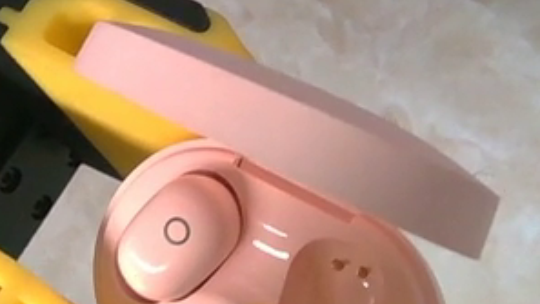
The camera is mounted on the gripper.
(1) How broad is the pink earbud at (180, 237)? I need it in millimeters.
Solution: About 15 mm across.
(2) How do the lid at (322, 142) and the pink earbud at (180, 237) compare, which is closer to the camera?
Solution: Should be the lid.
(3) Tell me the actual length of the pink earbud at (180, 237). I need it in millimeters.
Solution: 22 mm, roughly.
